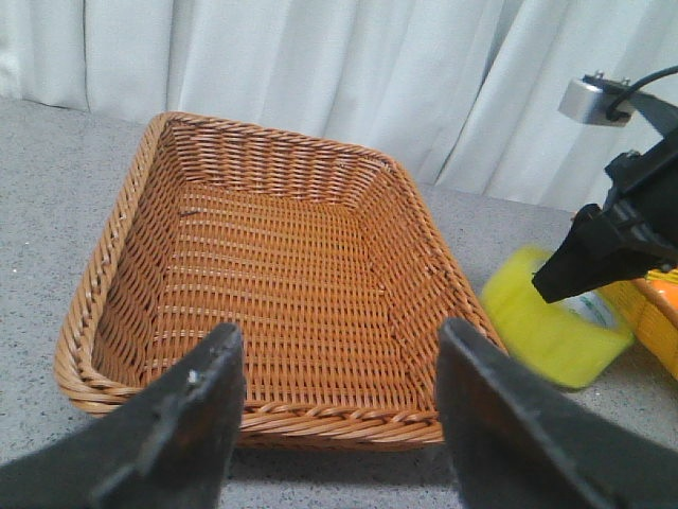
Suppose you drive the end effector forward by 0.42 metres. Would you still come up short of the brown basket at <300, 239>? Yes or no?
No
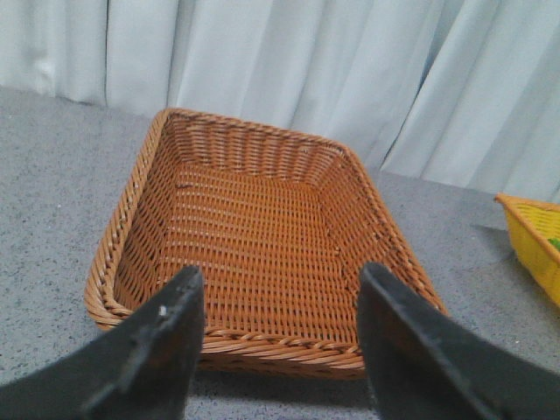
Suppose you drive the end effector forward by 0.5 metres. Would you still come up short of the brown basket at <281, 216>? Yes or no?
No
